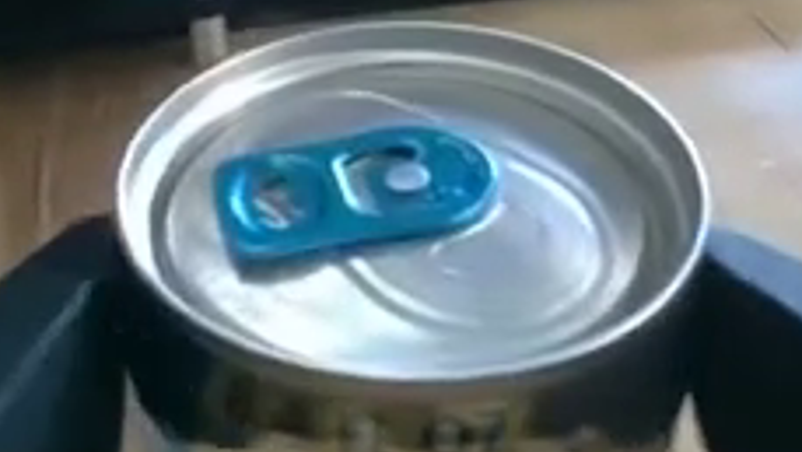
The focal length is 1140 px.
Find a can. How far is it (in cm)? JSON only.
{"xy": [415, 387], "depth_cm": 8.0}
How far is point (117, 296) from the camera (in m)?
0.091
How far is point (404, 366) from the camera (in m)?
0.082
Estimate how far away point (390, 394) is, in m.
0.080
